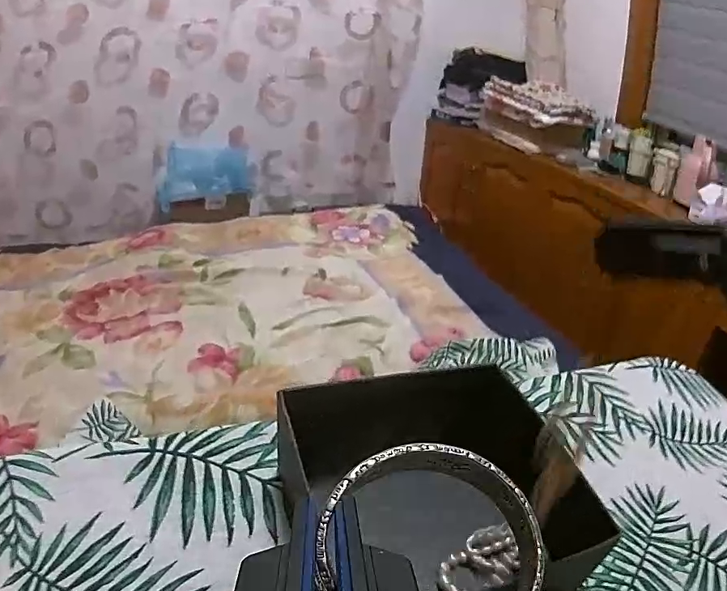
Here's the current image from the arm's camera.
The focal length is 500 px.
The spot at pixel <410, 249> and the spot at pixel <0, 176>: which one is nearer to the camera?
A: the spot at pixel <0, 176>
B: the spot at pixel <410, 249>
B
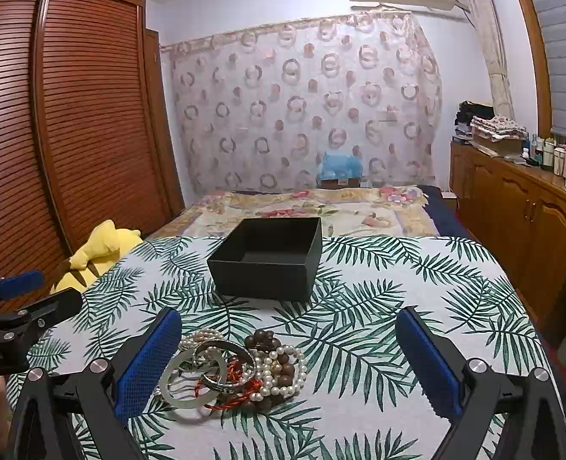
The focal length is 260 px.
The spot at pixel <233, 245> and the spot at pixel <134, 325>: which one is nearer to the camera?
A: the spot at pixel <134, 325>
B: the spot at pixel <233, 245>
A
